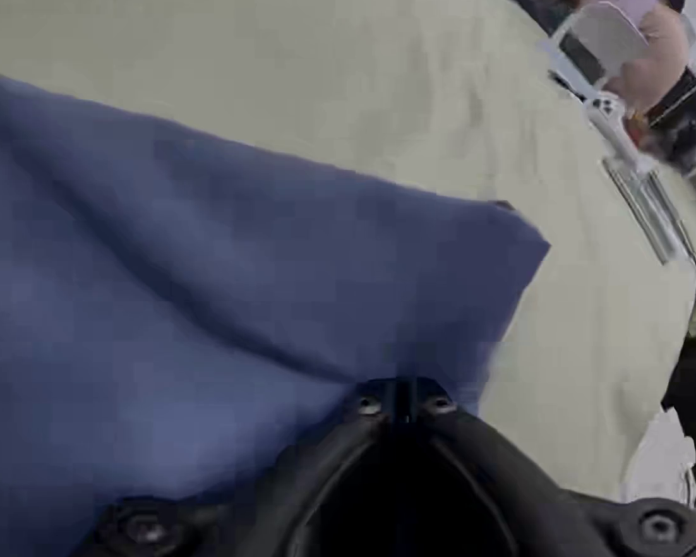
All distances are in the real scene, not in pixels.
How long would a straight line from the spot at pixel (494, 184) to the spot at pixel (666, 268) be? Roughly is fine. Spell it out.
Three hundred seven millimetres

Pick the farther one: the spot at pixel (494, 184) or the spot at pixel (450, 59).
The spot at pixel (450, 59)

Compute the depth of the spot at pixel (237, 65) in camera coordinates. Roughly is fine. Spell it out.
One hundred thirty-nine millimetres

